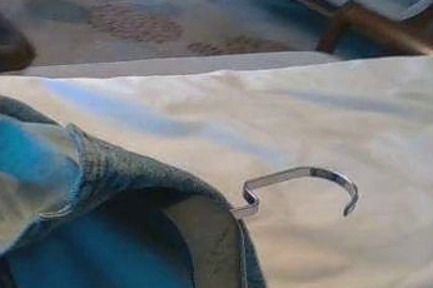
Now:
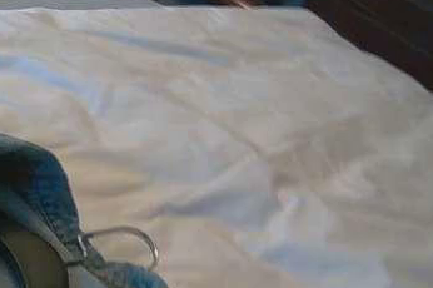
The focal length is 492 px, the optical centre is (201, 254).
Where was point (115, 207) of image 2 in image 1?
out of view
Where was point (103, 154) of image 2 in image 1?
[296, 230]
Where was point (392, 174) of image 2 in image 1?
out of view
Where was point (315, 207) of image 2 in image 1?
out of view
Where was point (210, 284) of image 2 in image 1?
out of view
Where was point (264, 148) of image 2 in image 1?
out of view
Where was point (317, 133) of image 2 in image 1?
out of view
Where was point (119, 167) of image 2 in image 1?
[315, 246]
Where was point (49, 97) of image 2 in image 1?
[237, 164]
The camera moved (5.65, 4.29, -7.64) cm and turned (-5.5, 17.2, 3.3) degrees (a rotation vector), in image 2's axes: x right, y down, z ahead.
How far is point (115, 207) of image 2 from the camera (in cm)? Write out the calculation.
In image 1: out of view, so can't triangulate
Depth: about 52.6 cm
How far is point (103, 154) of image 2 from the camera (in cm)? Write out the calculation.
In image 1: (296, 230)
Lens distortion: small
Corrected for the turn = (296, 230) rotated by (5.5, -17.2, -3.3) degrees = (144, 181)
Disparity in x = 144 - 103 = 41 px
Pixels from centre = 144 - 201 = -57 px
Depth = (focal length * move right - pixels from centre * move ahead) / disparity = (492 * 5.65 - (-57) * (-7.64)) / 41 = (2779.8 - 435.48) / 41 = 2344.32 / 41 = 57.2 cm
